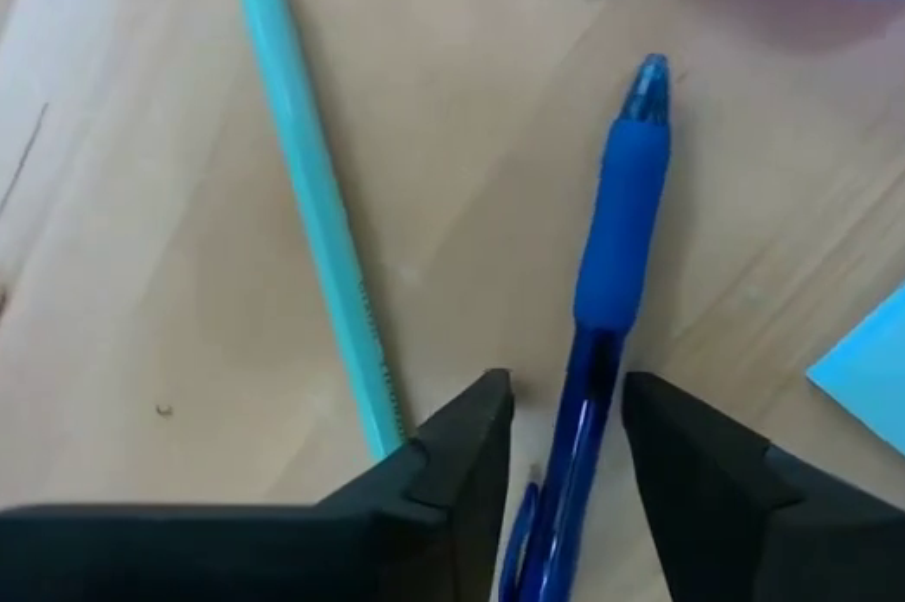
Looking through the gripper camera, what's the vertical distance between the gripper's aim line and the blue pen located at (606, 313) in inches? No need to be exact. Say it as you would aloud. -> one inch up
